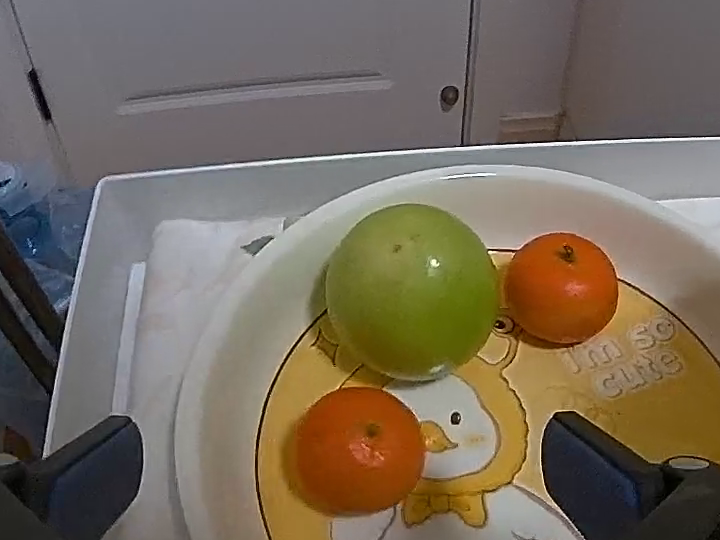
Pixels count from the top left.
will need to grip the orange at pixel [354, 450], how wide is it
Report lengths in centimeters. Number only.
3.8
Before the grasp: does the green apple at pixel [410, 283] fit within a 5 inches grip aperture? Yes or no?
Yes
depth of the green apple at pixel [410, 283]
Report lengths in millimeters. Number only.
214
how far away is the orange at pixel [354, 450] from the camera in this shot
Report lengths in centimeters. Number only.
19.8
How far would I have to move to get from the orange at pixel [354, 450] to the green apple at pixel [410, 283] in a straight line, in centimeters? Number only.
5.0
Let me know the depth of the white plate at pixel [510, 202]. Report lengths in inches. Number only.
10.6
